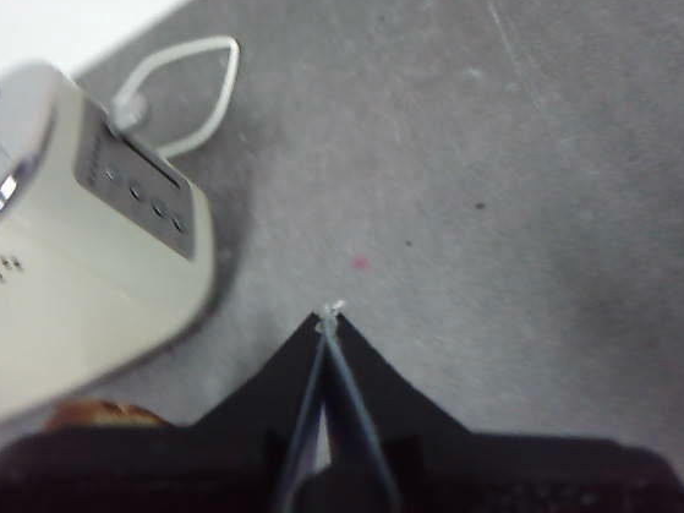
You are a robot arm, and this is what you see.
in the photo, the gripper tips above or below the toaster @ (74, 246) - below
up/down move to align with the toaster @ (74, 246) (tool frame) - down by 2.3in
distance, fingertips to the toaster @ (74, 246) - 9.3in
